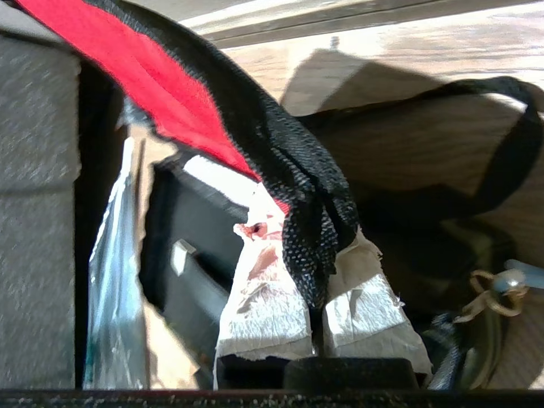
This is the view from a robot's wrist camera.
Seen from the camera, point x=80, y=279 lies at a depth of 0.787 meters.
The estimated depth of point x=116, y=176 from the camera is 0.767 meters.
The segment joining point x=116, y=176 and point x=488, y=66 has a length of 0.690 meters.
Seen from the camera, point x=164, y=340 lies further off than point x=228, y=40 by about 0.217 meters.
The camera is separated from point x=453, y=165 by 0.331 meters.
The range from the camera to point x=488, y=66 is 0.308 meters.
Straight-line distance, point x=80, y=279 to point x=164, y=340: 0.249 meters.
